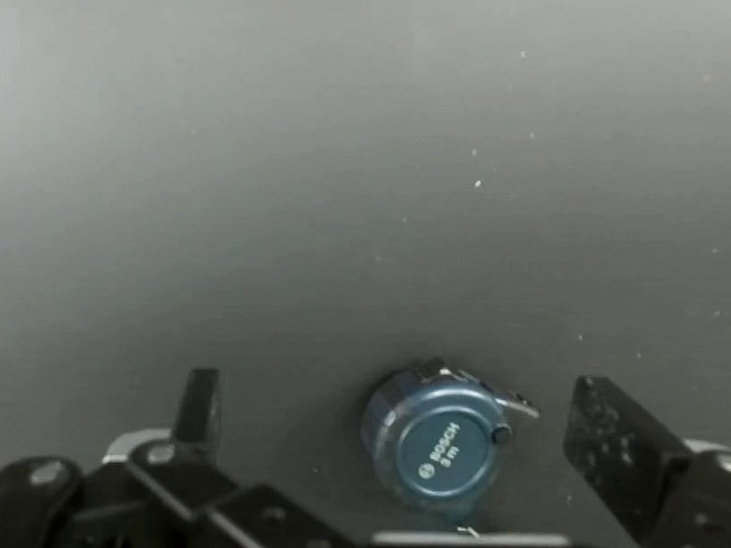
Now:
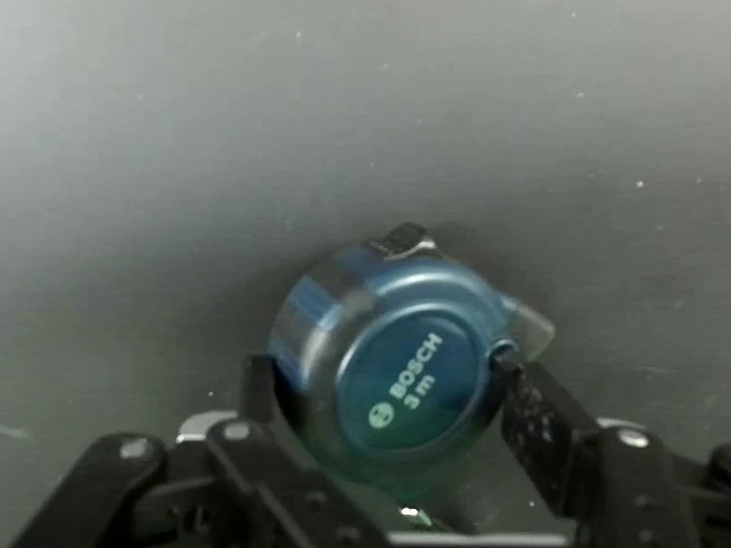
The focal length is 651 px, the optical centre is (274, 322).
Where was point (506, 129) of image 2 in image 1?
[501, 305]
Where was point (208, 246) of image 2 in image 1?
[321, 375]
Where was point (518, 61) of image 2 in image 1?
[506, 268]
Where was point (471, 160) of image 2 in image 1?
[481, 323]
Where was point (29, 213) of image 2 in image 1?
[211, 358]
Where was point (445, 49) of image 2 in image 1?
[464, 262]
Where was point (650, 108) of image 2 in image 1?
[585, 292]
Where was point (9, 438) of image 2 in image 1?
hidden
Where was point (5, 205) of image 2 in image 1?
[197, 353]
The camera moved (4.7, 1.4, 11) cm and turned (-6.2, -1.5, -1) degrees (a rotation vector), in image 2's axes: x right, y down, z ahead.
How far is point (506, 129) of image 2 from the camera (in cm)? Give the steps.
Match in image 1: (501, 305)
Lens distortion: small
Corrected for the turn = (501, 305) rotated by (6.2, 1.5, 1) degrees = (523, 238)
Parallax in y = 238 - 129 = 109 px
Pixels from centre = 238 - 322 = -84 px
Depth = (focal length · move down - pixels from centre · move ahead) / parallax = (651 · 1.4 - (-84) · 11) / 109 = (911.4 - (-924)) / 109 = 1835.4 / 109 = 16.8 cm
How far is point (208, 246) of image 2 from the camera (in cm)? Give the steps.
Match in image 1: (321, 375)
Lens distortion: small
Corrected for the turn = (321, 375) rotated by (6.2, 1.5, 1) degrees = (338, 305)
Parallax in x = 338 - 208 = 130 px
Pixels from centre = 338 - 274 = 64 px
Depth = (focal length · move right - pixels from centre · move ahead) / parallax = (651 · 4.7 - 64 · 11) / 130 = (3059.7 - 704) / 130 = 2355.7 / 130 = 18.1 cm
